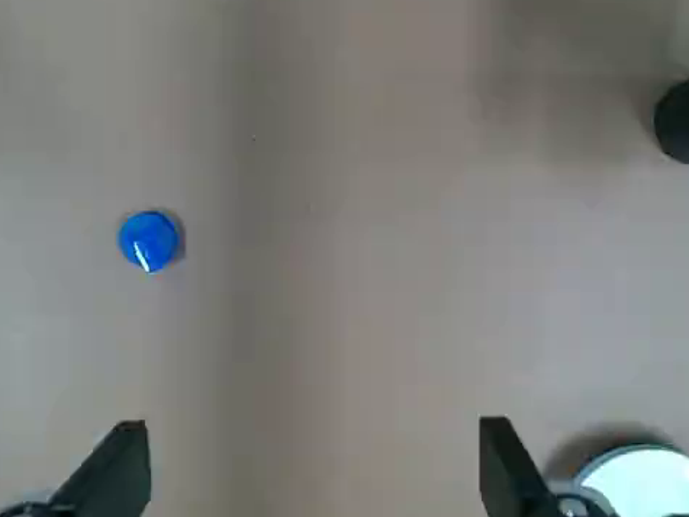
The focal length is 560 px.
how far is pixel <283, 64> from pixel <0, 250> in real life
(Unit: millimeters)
Somewhere around 387 millimeters.

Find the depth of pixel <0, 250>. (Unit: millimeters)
I'd say 644 millimeters.

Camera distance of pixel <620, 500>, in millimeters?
Depth: 659 millimeters.

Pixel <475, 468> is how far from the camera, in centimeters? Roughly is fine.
About 67 centimeters from the camera.

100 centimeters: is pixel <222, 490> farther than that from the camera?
No.

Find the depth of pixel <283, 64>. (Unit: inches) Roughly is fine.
Looks like 24 inches.

